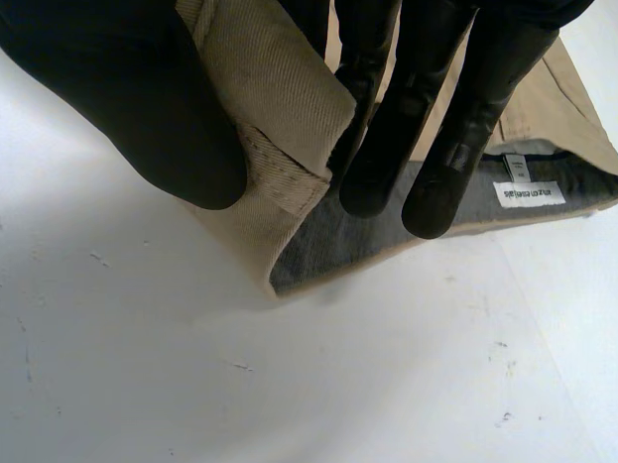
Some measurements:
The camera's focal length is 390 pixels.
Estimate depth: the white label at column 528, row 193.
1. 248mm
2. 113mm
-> 1. 248mm
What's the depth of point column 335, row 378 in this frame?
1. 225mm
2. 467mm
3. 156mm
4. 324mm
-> 3. 156mm
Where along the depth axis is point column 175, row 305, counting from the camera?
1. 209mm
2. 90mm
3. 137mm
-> 3. 137mm
